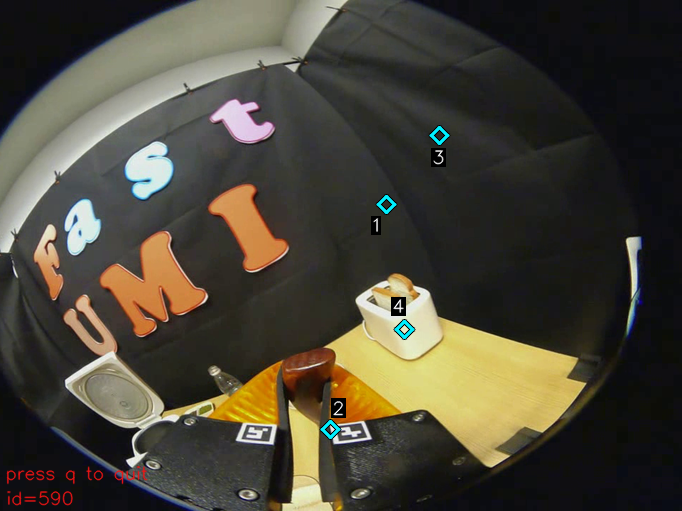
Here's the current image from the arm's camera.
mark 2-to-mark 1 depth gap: 31 inches
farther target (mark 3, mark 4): mark 3
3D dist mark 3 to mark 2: 31 inches
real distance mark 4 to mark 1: 23 inches
